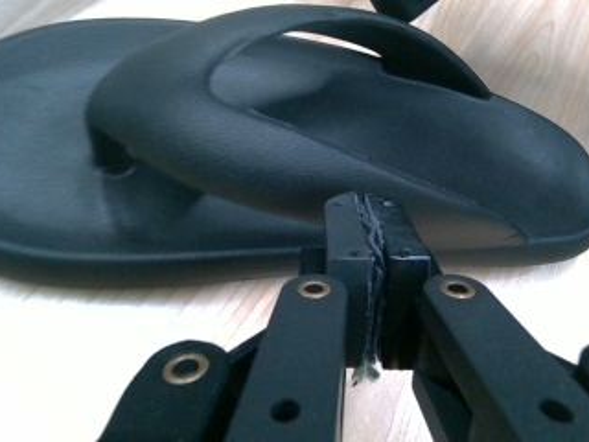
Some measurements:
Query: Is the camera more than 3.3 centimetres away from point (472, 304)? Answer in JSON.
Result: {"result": true}
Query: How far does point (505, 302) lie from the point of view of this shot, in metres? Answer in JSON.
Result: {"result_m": 0.180}
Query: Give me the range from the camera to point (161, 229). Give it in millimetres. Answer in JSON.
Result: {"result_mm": 131}
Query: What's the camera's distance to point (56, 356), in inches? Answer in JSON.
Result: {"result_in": 5.2}
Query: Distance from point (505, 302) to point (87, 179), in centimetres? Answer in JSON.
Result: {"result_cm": 18.0}
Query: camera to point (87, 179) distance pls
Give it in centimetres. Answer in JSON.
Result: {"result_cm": 13.4}
